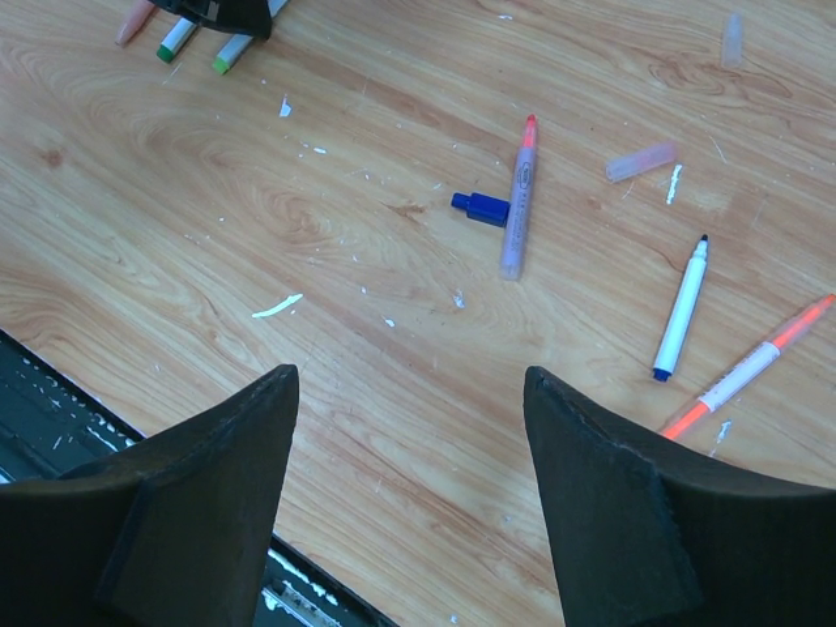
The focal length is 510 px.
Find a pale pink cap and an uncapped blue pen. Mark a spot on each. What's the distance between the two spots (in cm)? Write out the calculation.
Pale pink cap: at (640, 161), depth: about 29.3 cm
Uncapped blue pen: at (681, 311), depth: about 27.5 cm
Difference in the image plane: about 8.8 cm
Depth difference = 29.3 - 27.5 = 1.8 cm
Total distance = sqrt(difference in the image plane^2 + depth difference^2) = sqrt(8.8^2 + 1.8^2) = 9.0 cm
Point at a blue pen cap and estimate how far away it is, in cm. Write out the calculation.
Position in the image: (481, 207)
Edge pixels: (451, 200), (506, 214)
Size in pixels = sqrt((506 - 451)^2 + (214 - 200)^2) = 57 px
Real size: about 3.4 cm
Distance from the camera = focal length * real size / size in pixels = 510 * 3.4 / 57 = 30.4 cm
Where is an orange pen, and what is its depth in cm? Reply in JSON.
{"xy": [747, 369], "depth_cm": 26.5}
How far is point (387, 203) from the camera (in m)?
0.319
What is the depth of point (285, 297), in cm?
31.5
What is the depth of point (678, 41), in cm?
31.6
